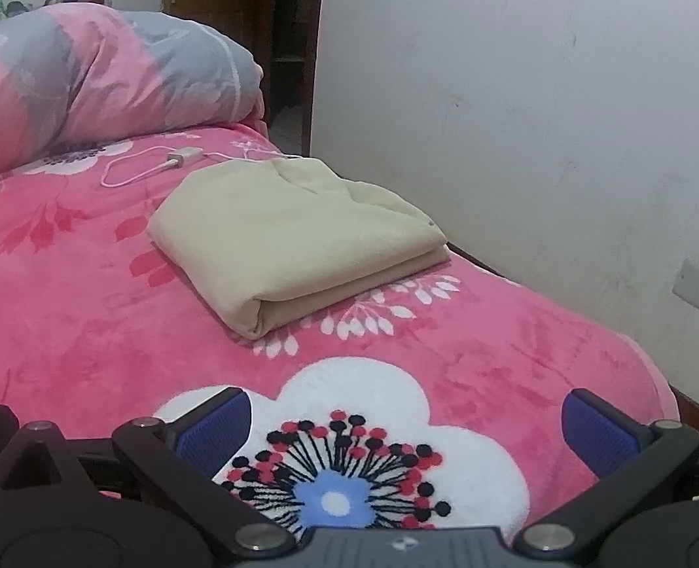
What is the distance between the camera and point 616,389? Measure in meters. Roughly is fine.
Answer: It's 0.35 metres away.
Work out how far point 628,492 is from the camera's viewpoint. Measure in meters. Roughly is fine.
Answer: 0.06 metres.
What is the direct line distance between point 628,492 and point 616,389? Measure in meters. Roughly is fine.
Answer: 0.34 metres
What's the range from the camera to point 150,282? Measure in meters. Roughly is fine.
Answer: Somewhere near 0.46 metres.
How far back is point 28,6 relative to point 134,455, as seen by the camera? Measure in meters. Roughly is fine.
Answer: 1.70 metres more distance.
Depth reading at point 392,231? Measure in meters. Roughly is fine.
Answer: Roughly 0.46 metres from the viewpoint.
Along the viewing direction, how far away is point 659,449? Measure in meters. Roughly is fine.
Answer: It's 0.07 metres away.
